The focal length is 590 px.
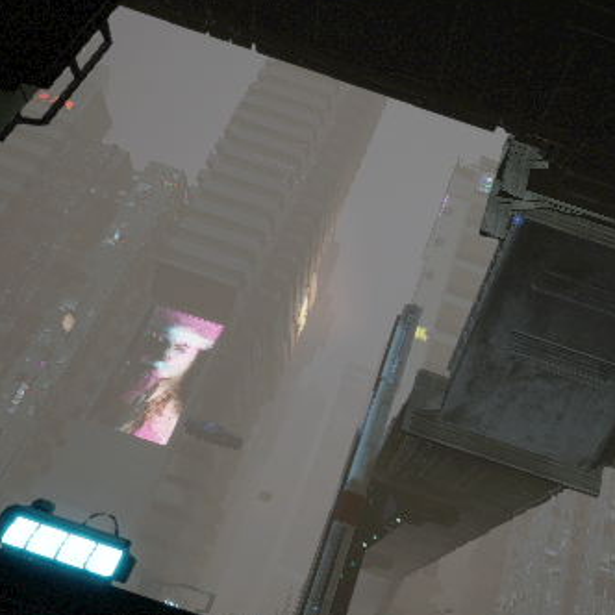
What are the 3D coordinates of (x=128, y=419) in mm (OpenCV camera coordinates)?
(-23056, 15061, 80498)

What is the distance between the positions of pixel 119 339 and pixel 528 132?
63.4 m

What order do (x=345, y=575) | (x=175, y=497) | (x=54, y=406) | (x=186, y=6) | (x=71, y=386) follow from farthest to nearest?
(x=71, y=386), (x=54, y=406), (x=175, y=497), (x=345, y=575), (x=186, y=6)

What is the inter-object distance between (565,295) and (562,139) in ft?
12.9

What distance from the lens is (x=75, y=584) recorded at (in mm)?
5603

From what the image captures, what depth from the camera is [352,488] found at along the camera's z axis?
65.4ft

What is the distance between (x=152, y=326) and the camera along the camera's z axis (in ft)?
258

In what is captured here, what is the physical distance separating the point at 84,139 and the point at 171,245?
2085cm

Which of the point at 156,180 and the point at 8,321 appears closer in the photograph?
the point at 8,321

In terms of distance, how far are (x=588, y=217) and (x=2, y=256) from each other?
231 feet

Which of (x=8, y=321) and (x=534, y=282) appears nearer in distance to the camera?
(x=534, y=282)

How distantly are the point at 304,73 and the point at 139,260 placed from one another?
3350 centimetres

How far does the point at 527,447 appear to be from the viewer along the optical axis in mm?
15038

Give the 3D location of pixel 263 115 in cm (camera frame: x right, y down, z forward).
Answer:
(-499, -2388, 7884)

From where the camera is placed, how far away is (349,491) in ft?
65.3

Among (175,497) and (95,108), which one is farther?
(95,108)

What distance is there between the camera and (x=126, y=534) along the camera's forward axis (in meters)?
55.1

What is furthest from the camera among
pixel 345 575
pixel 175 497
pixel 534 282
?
pixel 175 497

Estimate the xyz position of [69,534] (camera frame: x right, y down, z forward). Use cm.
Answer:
(-225, 220, 583)

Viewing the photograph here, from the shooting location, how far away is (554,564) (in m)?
57.3

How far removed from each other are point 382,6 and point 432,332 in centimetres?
6574

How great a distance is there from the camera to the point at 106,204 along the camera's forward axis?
75.9 m

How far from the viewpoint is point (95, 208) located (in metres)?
76.5
